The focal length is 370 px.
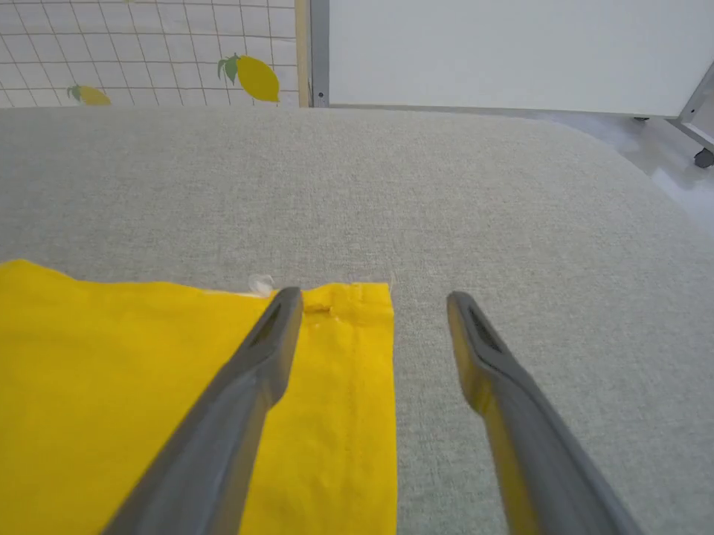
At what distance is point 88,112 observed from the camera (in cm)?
28.7

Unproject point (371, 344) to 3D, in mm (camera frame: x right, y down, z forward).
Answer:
(6, 31, 148)

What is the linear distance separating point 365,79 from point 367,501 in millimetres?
990

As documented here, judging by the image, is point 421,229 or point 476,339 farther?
point 421,229

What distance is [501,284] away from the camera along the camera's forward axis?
0.616 feet

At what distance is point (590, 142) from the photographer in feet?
1.15

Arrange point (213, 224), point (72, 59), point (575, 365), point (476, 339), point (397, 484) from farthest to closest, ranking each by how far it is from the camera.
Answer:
point (72, 59), point (213, 224), point (575, 365), point (397, 484), point (476, 339)

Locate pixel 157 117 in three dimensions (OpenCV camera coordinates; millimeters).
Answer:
(-158, -119, 288)

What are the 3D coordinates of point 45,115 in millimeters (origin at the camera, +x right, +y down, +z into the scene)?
(-243, -119, 278)

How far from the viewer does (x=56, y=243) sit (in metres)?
0.18

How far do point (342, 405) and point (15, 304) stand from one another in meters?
0.14

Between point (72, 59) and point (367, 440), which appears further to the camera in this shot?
point (72, 59)

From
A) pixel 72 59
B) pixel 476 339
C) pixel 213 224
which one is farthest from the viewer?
pixel 72 59

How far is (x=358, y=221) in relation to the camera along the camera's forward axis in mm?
209

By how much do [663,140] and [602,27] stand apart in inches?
20.03

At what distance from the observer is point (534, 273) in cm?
19.7

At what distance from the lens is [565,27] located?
2.930ft

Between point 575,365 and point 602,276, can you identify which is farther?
point 602,276

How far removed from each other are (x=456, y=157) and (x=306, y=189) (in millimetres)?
126

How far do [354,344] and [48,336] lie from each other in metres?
0.12

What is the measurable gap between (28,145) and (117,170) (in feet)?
0.26

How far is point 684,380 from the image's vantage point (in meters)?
0.17

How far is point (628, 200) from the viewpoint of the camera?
0.27 metres
